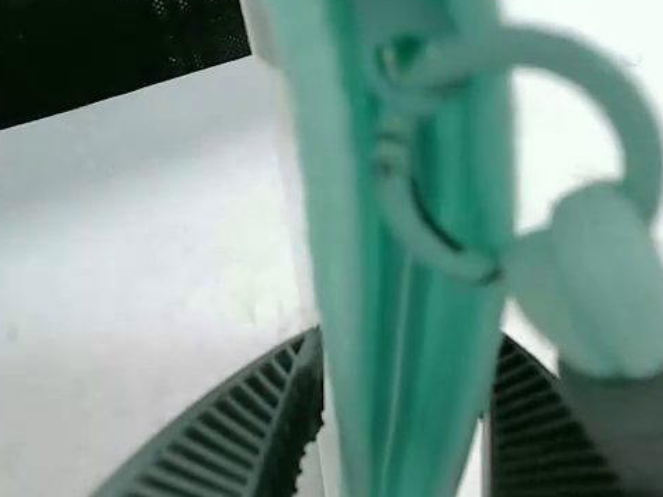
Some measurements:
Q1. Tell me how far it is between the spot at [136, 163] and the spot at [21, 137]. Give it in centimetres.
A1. 9.5 centimetres

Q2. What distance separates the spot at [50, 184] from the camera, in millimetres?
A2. 385 millimetres

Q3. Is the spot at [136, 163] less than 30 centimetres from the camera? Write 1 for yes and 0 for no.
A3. 0

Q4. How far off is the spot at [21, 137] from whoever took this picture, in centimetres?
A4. 42.5 centimetres

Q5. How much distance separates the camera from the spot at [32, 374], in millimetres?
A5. 287 millimetres

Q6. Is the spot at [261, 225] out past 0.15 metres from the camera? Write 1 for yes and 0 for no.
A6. 1

